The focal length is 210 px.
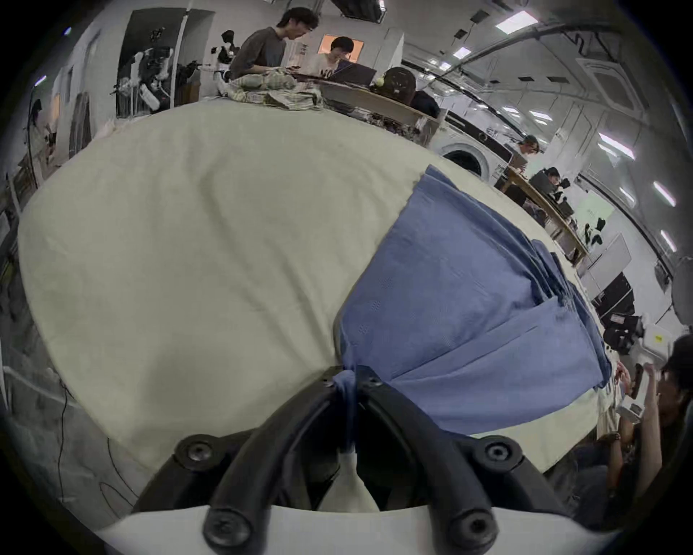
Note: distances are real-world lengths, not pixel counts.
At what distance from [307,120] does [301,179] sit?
0.356 m

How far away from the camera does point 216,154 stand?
0.188 metres

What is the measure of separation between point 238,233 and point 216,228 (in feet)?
0.061

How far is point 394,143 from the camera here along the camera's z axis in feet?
1.701

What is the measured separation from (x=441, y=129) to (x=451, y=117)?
114mm

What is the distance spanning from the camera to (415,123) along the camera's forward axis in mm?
1131

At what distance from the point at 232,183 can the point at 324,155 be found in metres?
0.150

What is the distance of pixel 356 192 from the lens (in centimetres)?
21.6

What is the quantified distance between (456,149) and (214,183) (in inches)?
59.00

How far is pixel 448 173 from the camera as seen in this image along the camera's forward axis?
1.543ft

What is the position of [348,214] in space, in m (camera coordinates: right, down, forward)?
(0.002, -0.059, 0.186)

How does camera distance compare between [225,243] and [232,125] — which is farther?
[232,125]

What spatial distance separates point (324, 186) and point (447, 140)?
136.9cm

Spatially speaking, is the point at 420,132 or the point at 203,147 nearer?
the point at 203,147

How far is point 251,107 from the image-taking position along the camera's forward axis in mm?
408

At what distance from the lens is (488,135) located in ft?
3.077

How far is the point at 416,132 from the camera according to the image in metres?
1.248

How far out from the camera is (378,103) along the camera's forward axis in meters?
1.024

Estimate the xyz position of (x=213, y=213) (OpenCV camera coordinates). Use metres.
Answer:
(-0.104, -0.051, 0.134)

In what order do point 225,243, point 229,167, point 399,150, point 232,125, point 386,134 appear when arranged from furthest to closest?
point 386,134 → point 399,150 → point 232,125 → point 229,167 → point 225,243

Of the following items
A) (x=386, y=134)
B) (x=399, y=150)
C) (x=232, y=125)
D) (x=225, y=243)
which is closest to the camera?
(x=225, y=243)

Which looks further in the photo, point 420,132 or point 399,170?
point 420,132

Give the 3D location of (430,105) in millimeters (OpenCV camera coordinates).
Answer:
(587, -1208, 1022)
